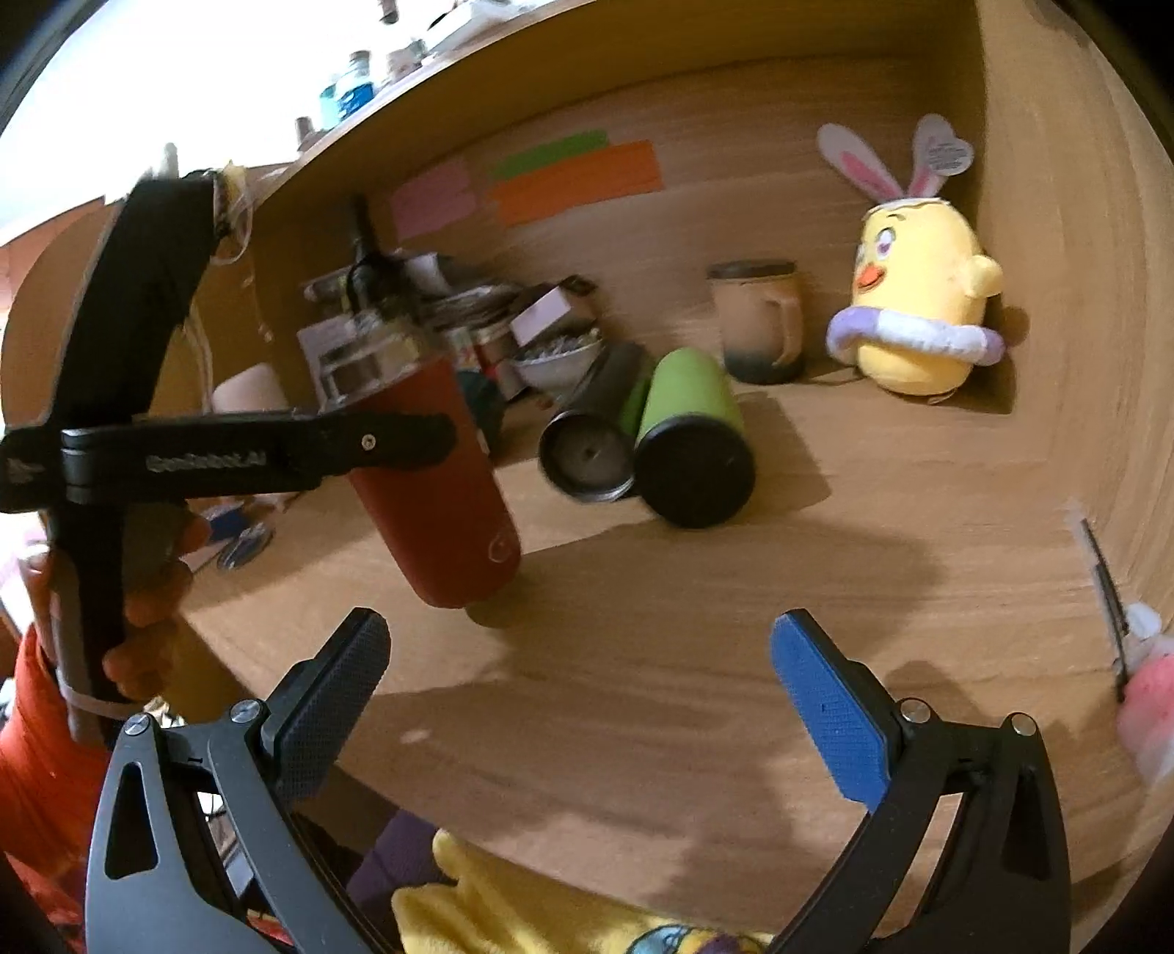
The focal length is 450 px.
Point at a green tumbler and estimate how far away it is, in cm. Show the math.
Location: (695, 461)
Endpoints: (637, 438), (744, 438)
Size in the image = 744 - 637 = 107 px
Actual size: about 5.4 cm
Distance from the camera = focal length * actual size / size in the image = 450 * 5.4 / 107 = 22.7 cm
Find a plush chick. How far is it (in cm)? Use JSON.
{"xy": [923, 263], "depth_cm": 23.7}
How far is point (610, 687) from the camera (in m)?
0.167
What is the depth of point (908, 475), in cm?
23.1
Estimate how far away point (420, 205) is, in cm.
52.6
